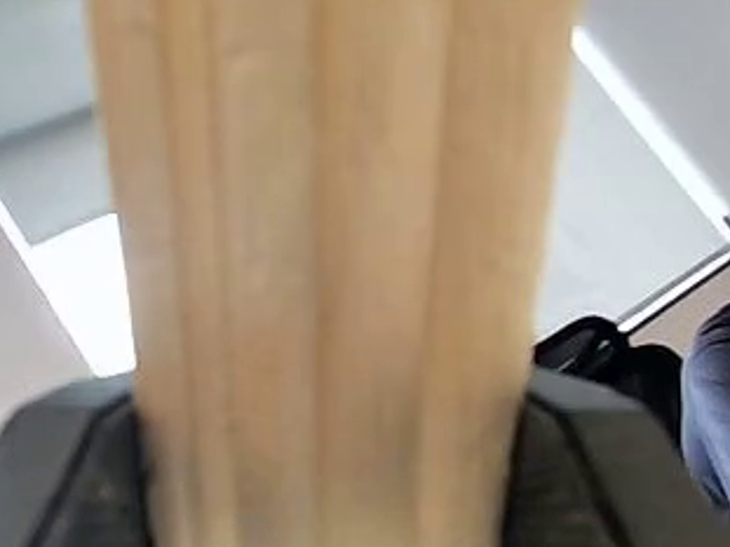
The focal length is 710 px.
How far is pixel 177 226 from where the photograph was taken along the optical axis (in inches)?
2.77

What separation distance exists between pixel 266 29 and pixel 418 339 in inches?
1.28

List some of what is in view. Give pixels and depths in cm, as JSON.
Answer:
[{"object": "pale wooden bar", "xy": [332, 186], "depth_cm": 6.9}]

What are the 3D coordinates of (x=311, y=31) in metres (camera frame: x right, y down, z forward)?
(-0.005, -0.021, 0.066)

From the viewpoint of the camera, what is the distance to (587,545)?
6.5 cm

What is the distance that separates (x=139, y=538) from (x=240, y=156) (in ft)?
0.15

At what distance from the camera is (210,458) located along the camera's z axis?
7.6cm

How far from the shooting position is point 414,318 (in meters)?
0.07

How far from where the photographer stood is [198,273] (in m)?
0.07

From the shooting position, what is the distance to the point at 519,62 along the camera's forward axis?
0.07 meters

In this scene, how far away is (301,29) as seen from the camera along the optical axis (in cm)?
6.6

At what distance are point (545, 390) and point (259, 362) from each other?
0.03 metres

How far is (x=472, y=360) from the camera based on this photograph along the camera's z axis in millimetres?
75

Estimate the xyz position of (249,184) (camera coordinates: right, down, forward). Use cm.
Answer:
(-1.1, -0.8, 6.9)

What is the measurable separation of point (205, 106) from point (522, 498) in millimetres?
54
